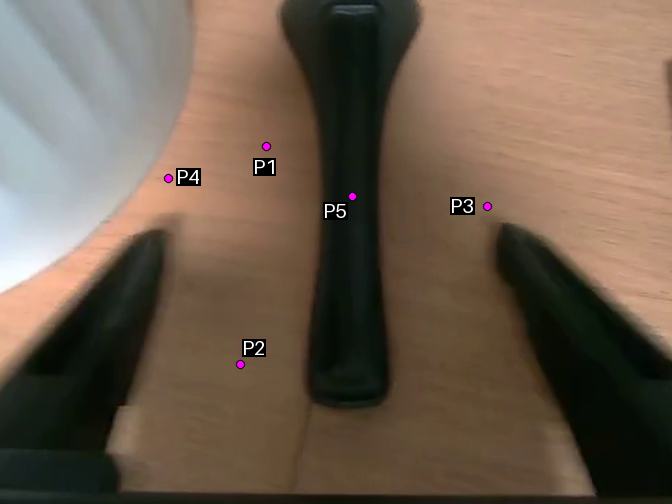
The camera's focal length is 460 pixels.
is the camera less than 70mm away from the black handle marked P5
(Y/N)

N

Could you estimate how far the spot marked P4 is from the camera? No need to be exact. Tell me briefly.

157mm, roughly.

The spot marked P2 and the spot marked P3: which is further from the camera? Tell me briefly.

Farther: the spot marked P3

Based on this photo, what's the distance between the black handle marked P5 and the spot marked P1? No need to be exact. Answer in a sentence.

The distance is about 45mm.

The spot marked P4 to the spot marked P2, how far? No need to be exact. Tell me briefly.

About 70mm apart.

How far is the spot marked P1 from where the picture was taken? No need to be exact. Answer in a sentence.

It's 167mm away.

